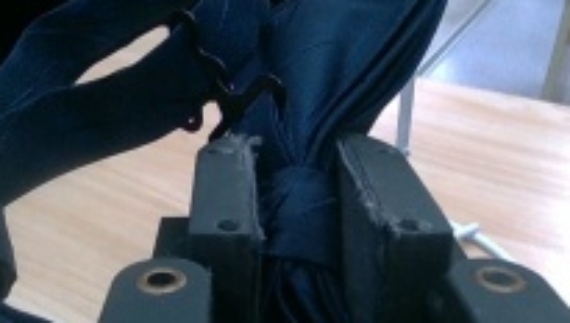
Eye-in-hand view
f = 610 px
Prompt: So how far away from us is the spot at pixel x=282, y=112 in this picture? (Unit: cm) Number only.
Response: 12.2

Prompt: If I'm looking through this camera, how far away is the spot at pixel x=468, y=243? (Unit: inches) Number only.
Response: 13.9

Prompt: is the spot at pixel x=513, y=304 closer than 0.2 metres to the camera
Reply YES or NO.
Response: YES

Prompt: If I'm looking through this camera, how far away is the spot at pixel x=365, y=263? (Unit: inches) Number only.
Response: 3.3

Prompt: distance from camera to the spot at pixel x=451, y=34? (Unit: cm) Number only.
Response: 245.8

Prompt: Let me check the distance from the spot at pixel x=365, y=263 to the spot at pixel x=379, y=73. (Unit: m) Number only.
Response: 0.046

